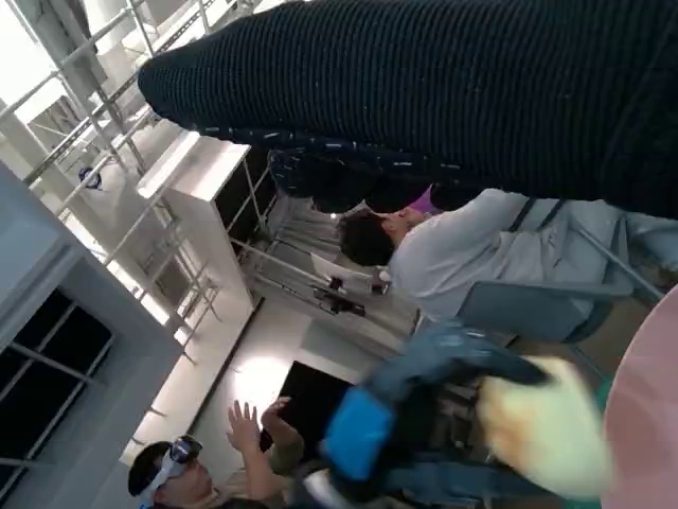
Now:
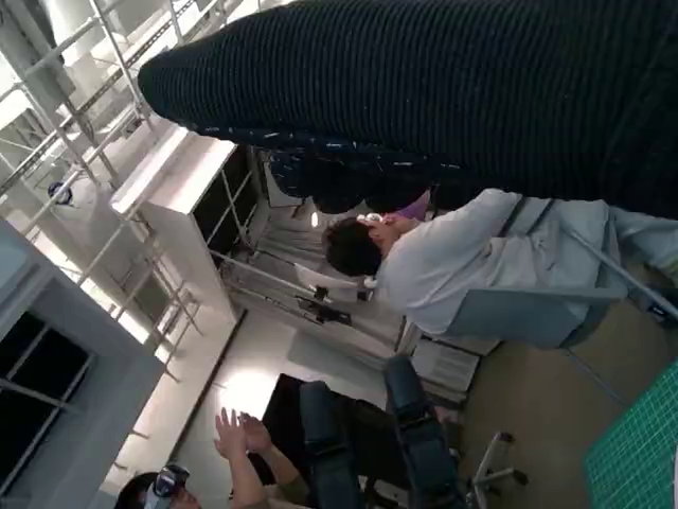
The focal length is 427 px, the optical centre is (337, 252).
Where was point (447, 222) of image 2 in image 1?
[457, 215]
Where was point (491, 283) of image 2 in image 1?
[497, 276]
